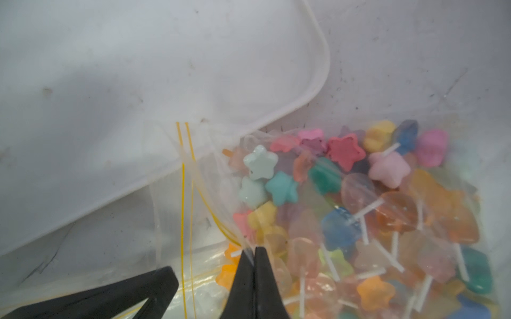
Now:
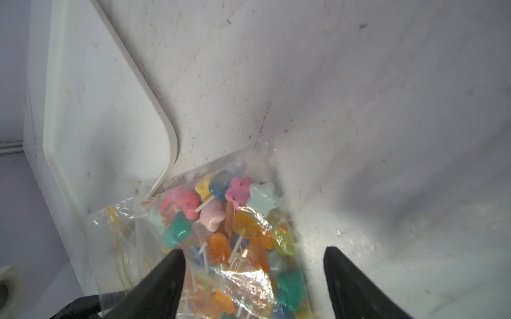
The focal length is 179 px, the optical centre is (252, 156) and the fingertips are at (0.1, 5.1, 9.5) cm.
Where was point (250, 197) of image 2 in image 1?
[447, 157]
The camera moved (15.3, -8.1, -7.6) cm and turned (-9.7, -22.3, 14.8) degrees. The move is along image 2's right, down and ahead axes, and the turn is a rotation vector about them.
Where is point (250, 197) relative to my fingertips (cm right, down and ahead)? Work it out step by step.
Match in image 1: (447, 157)
Lens distortion: small
Corrected for the turn = (447, 157) rotated by (9.7, 22.3, -14.8) degrees = (744, -8)
Shift in x = 744 − 250 = 494 px
Pixels from centre = 744 − 252 = 492 px
Depth = (focal length × move right − pixels from centre × move ahead) ÷ shift = (179 × 15.3 − 492 × (-7.6)) ÷ 494 = (2738.7 − (-3739.2)) ÷ 494 = 6477.9 ÷ 494 = 13.1 cm
Right of the camera ≈ -0.1 cm
Down from the camera ≈ 2.8 cm
From the fingertips = (right, down, depth) − fingertips = (-0.1, 2.8, 13.1) − (0.1, 5.1, 9.5) = (-0.2, -2.3, 3.6) cm
If I closed now, would that point be between the fingertips? no
